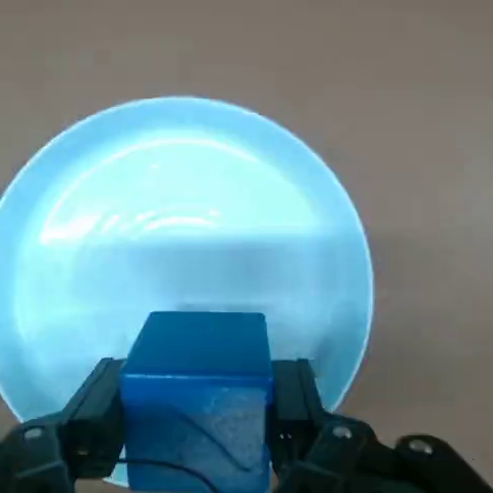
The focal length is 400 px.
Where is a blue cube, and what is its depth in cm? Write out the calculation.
Position in the image: (194, 379)
Edges: (122, 402), (268, 402)
Size in the image = 268 − 122 = 146 px
Real size ≈ 4.4 cm
Depth = focal length × real size / size in the image = 400 × 4.4 / 146 = 12.1 cm
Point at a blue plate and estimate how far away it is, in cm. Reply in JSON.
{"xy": [175, 205], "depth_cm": 20.2}
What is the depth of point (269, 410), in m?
0.119
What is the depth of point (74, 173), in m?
0.193
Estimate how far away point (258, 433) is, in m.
0.120
